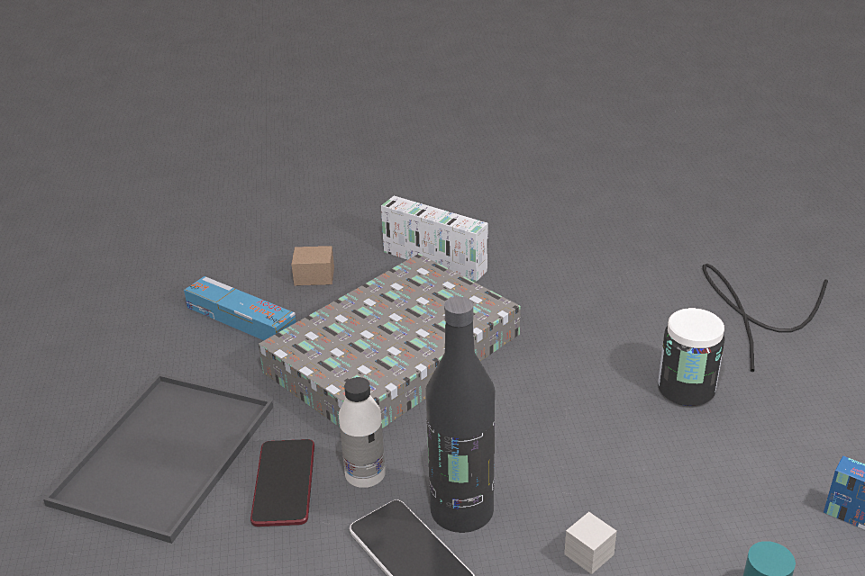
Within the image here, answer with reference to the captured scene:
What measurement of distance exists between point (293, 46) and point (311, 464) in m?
1.469

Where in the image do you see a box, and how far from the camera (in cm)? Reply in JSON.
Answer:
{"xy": [237, 309], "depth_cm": 149.1}

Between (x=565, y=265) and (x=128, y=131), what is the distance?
1011 mm

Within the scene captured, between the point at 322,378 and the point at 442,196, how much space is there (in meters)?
0.600

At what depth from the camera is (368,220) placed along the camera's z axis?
176.1cm

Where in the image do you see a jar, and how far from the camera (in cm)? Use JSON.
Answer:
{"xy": [691, 356], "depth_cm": 128.5}

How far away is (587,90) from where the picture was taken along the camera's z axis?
2196mm

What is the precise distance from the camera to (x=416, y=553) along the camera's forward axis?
1.135 meters

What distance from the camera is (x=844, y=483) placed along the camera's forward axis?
44.88 inches

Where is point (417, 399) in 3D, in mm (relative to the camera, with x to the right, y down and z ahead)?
(-20, 150, 1352)

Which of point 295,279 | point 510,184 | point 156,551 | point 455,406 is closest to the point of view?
point 455,406

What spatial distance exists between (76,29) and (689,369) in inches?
77.90

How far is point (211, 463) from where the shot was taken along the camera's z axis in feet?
4.171

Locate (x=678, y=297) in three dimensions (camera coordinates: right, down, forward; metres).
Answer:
(0.381, 0.015, 1.545)

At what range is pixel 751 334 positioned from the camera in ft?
4.773

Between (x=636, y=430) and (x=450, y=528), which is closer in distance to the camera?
(x=450, y=528)

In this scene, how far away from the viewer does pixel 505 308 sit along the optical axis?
1443mm

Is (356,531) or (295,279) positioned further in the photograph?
(295,279)

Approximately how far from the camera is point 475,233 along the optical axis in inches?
60.78
